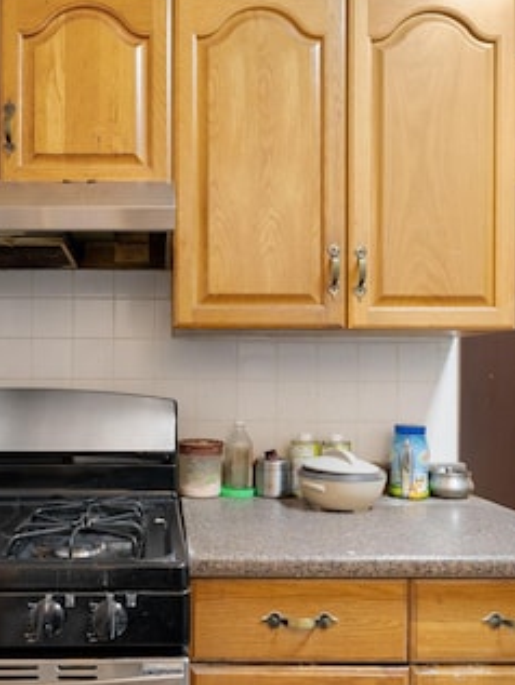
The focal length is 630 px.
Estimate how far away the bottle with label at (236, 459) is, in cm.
168.2
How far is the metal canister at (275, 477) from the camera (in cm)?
165.9
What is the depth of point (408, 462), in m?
1.64
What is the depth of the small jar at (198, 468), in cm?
164.1
